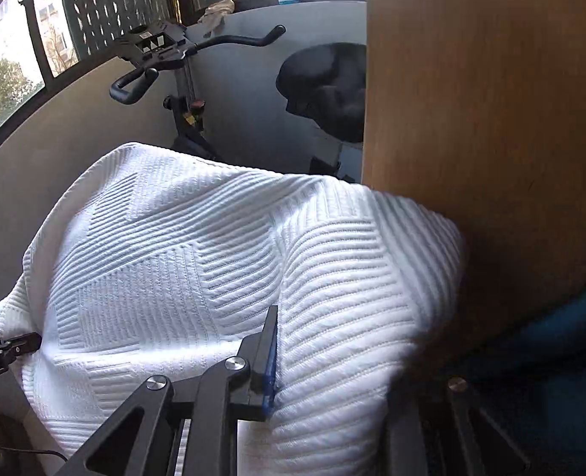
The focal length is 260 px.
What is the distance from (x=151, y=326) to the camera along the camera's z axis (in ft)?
0.471

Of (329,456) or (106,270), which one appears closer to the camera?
(329,456)

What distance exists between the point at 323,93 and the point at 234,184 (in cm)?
31.3

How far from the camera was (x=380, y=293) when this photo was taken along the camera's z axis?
0.269 feet

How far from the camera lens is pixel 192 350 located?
13.4 centimetres

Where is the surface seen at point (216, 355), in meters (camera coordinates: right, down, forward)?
(-0.042, 0.064, 0.129)

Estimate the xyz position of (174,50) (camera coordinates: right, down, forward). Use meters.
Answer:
(-0.392, -0.603, 0.619)

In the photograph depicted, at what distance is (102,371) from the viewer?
12.7cm

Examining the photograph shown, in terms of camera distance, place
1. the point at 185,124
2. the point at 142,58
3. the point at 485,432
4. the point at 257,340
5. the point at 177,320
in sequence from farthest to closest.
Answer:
the point at 185,124 > the point at 142,58 > the point at 177,320 > the point at 257,340 > the point at 485,432

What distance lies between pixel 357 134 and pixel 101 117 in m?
1.121

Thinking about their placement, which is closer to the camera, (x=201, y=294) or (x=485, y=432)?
(x=485, y=432)

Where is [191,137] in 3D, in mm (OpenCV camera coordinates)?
(-379, -369, 864)

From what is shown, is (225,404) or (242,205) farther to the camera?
(242,205)

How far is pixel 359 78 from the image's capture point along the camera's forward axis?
391 mm

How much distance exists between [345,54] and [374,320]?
524 millimetres

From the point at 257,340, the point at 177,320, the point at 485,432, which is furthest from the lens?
the point at 177,320

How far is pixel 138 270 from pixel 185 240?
1.66 inches

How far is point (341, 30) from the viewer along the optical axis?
1.971 feet

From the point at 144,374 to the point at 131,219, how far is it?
0.124 metres

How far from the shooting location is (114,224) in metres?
0.190

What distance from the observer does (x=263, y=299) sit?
142mm

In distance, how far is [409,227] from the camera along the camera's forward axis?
105 mm

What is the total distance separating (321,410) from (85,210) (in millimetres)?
286
